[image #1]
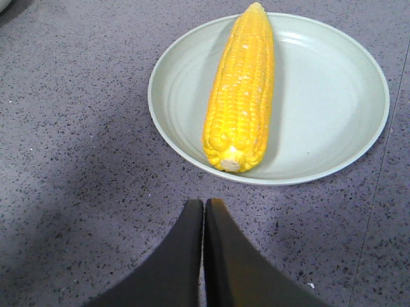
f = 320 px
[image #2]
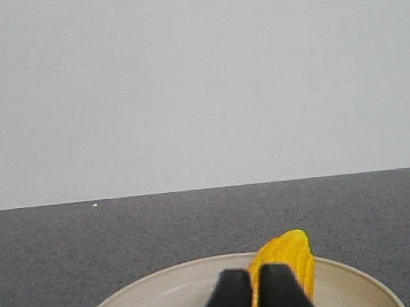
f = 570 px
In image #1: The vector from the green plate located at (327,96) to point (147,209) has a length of 179 mm.
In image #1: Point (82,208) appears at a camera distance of 236 mm.
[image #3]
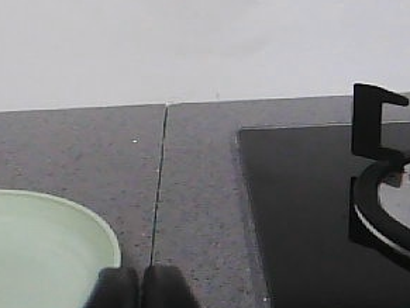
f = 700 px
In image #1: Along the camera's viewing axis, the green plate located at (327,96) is 278 mm out.
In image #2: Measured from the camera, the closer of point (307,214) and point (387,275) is point (387,275).
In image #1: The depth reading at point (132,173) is 251 mm.
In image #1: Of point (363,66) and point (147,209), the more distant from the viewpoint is point (363,66).
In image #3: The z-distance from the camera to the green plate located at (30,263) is 369 mm.
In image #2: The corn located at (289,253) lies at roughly 369 mm from the camera.
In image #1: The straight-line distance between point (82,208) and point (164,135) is 81 mm.
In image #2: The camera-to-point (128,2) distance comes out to 641 mm.
